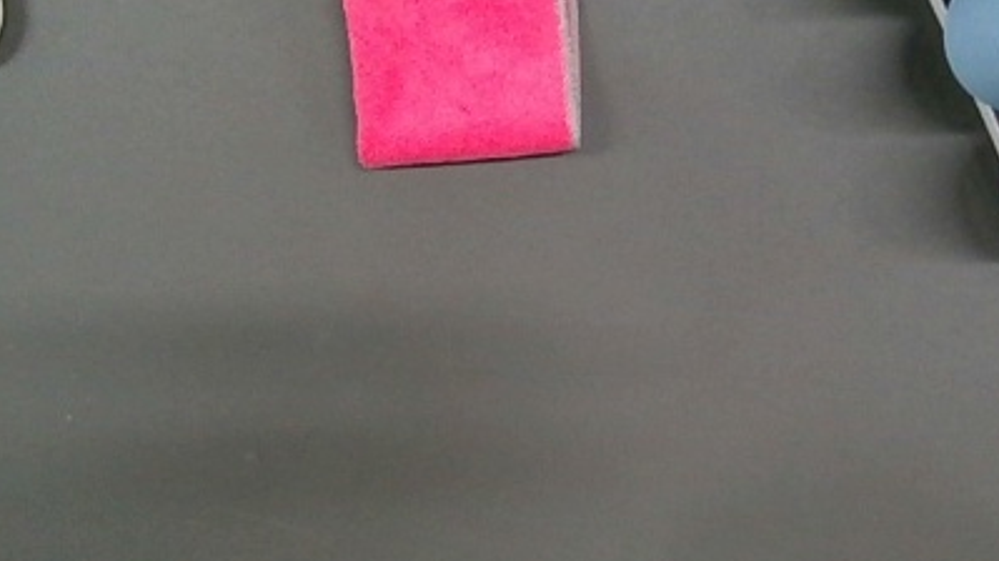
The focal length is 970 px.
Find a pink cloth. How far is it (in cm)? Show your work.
Pixel: (461, 21)
Edges: (352, 55), (576, 36)
Size in pixels = √((576 - 352)² + (55 - 36)²) = 225 px
Physical size ≈ 12.0 cm
Depth = focal length · physical size / size in pixels = 970 · 12.0 / 225 = 51.7 cm
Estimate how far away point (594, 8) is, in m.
0.53
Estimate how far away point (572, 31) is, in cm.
52.1
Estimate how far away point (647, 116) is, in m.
0.54
